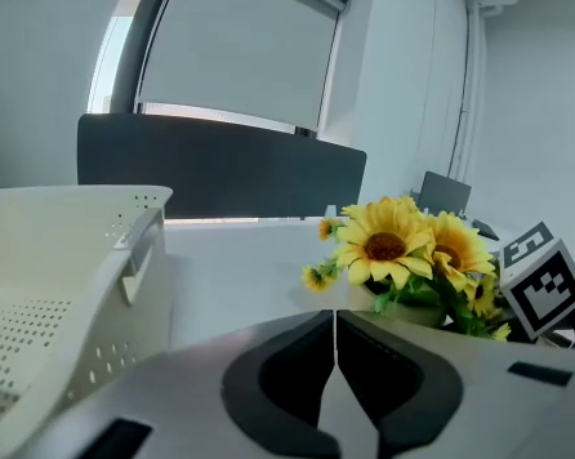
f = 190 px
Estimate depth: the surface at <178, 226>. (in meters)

0.463 m

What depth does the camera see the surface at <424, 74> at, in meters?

0.659 m

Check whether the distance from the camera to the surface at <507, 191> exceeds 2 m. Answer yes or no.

No

